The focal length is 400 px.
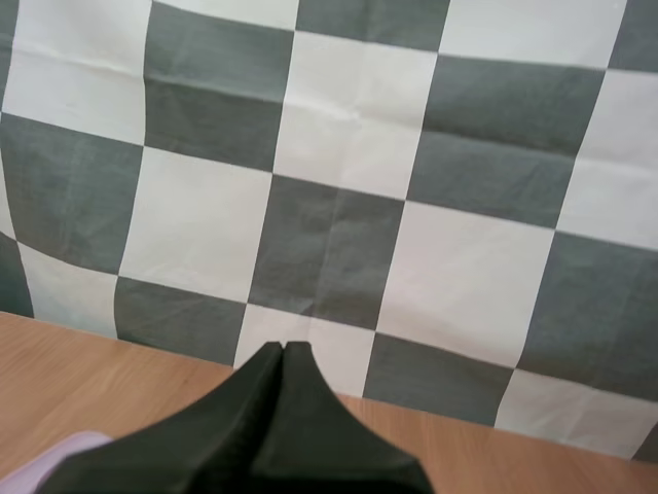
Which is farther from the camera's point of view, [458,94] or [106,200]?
[106,200]

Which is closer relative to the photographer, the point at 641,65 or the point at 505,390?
the point at 641,65

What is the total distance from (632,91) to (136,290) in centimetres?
56.7

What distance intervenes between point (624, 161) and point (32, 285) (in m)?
0.69

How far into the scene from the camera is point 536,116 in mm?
397

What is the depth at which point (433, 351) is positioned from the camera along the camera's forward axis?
45.1cm

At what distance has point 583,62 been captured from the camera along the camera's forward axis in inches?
15.00

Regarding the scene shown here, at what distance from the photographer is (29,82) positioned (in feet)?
1.45

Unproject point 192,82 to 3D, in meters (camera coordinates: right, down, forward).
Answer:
(-0.152, -0.185, 0.434)

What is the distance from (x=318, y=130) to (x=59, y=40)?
0.30 meters

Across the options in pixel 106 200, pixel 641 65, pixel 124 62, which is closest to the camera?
pixel 641 65

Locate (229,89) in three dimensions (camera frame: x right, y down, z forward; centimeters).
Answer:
(-11.1, -17.7, 43.4)

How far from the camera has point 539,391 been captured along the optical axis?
0.44 metres

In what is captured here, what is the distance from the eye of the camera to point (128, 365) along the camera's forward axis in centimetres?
43.6

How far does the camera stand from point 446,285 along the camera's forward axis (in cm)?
43.8

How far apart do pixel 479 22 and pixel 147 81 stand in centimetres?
35.6

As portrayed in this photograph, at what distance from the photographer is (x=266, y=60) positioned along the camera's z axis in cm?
42.7
